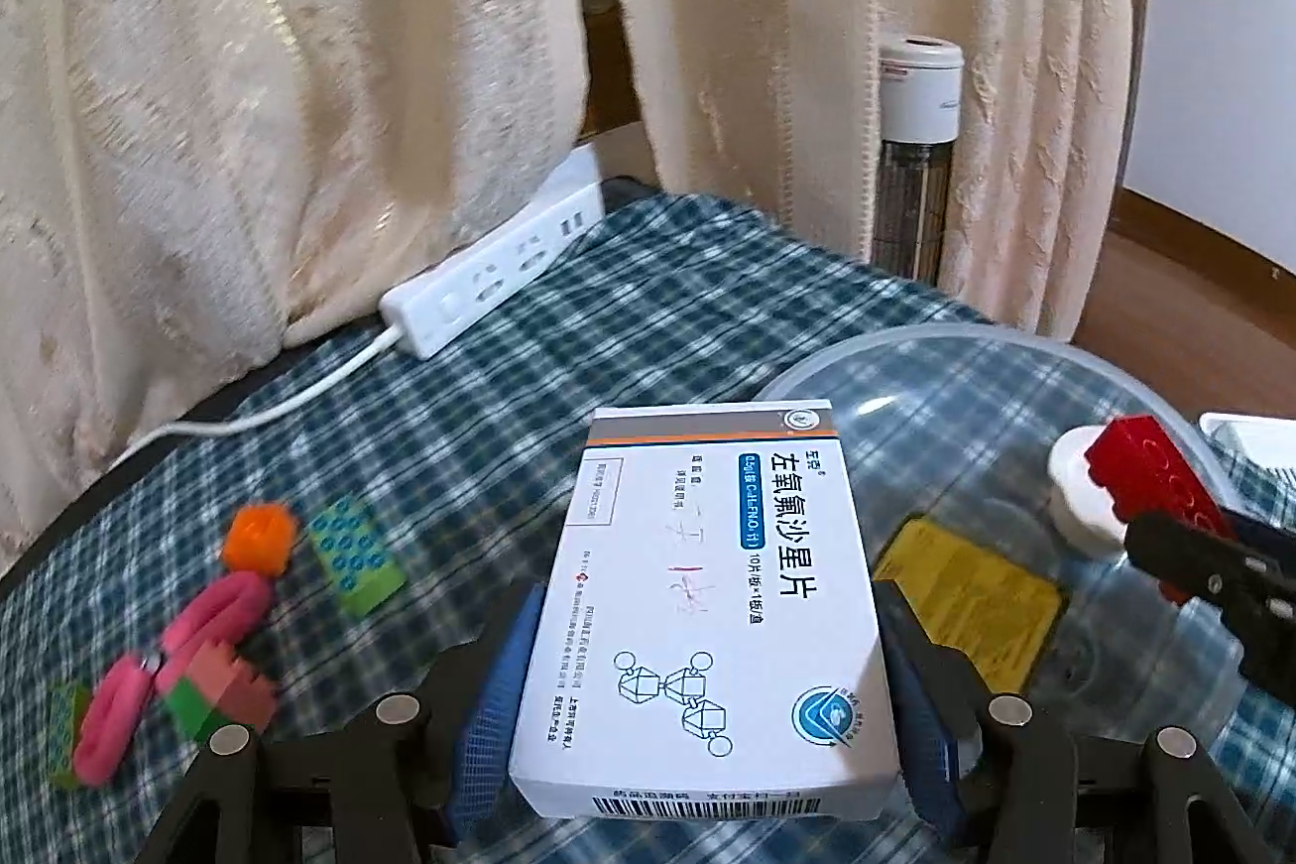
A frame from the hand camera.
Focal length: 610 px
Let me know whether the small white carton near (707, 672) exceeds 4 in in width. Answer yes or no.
no
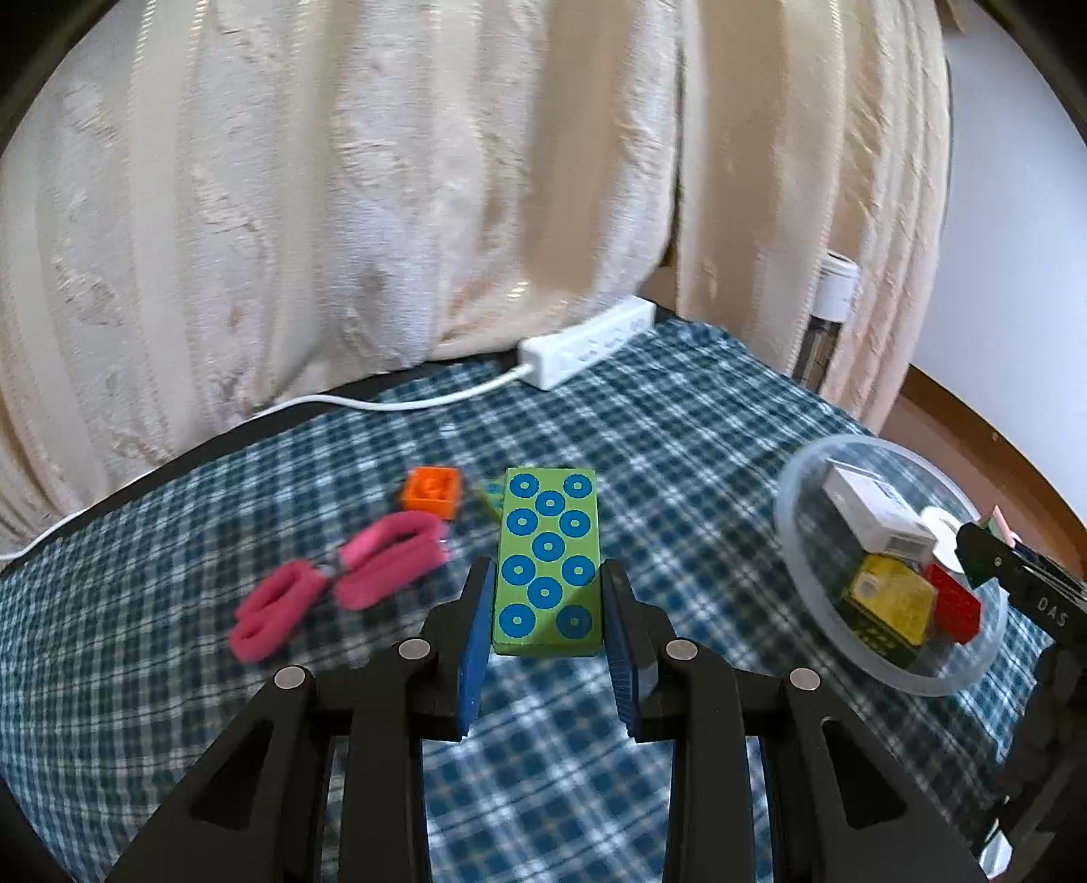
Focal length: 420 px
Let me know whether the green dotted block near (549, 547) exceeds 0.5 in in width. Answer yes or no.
yes
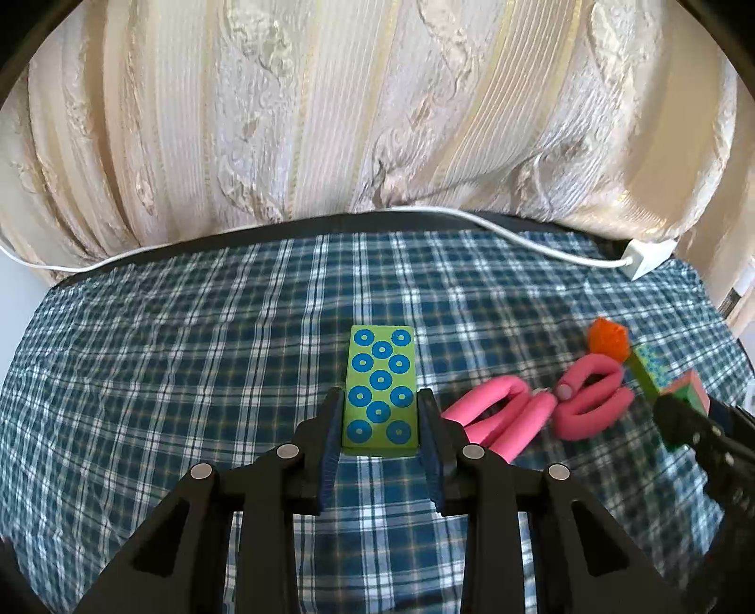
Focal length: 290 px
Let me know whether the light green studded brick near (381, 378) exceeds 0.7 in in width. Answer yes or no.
yes
